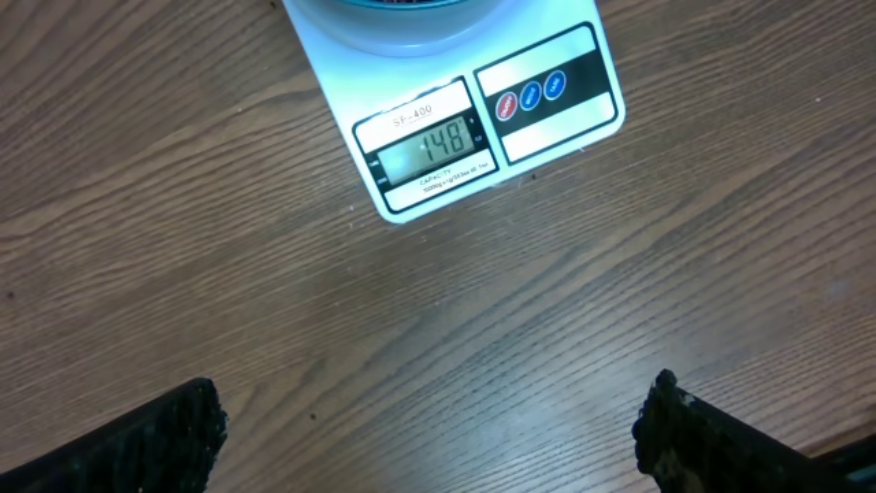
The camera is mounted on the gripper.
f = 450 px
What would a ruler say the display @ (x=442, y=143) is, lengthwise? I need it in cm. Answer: My estimate is 5.3 centimeters.
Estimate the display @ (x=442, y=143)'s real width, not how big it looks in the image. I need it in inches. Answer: It measures about 0.8 inches.
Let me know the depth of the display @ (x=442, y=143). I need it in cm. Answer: Its depth is about 25.2 centimeters.
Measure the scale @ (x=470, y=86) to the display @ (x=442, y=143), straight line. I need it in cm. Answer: My estimate is 3.4 centimeters.
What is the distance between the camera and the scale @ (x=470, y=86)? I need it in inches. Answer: Depth: 9.6 inches.
